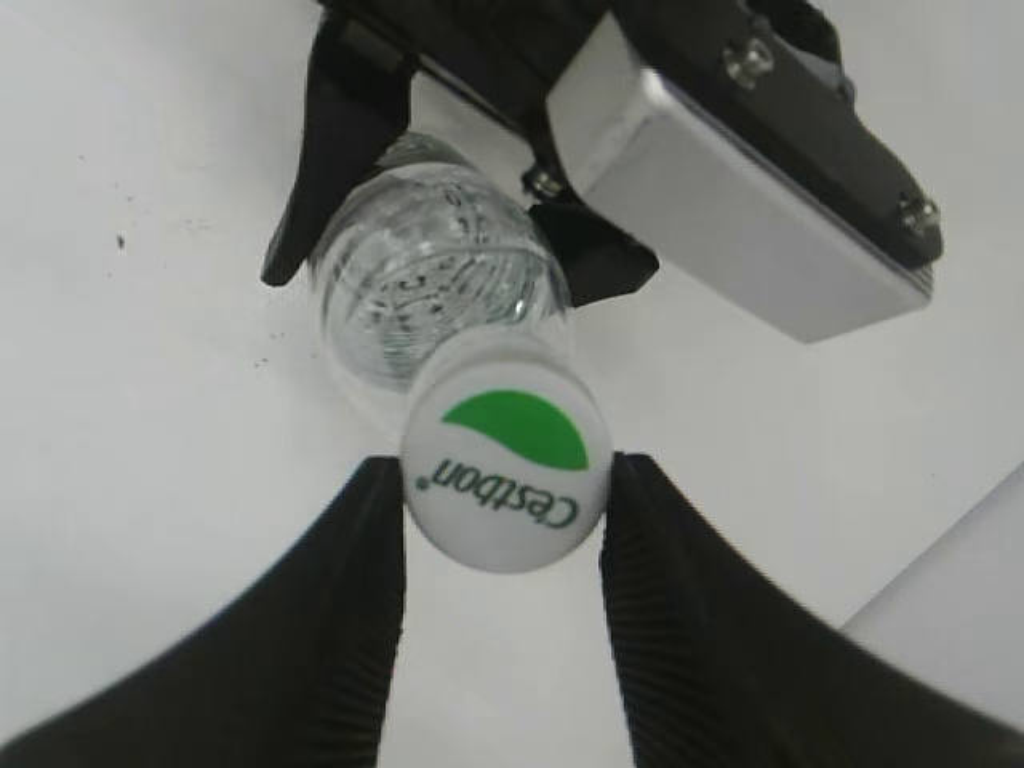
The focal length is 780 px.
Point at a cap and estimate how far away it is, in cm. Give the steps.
Location: (504, 461)
Endpoints: (403, 435), (610, 466)
Apparent size = sqrt((610 - 403)^2 + (466 - 435)^2) = 209 px
Actual size: about 3.0 cm
Depth = focal length * actual size / apparent size = 780 * 3.0 / 209 = 11.2 cm
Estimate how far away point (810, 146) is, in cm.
12.3
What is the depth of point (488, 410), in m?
0.111
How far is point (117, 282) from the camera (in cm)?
26.0
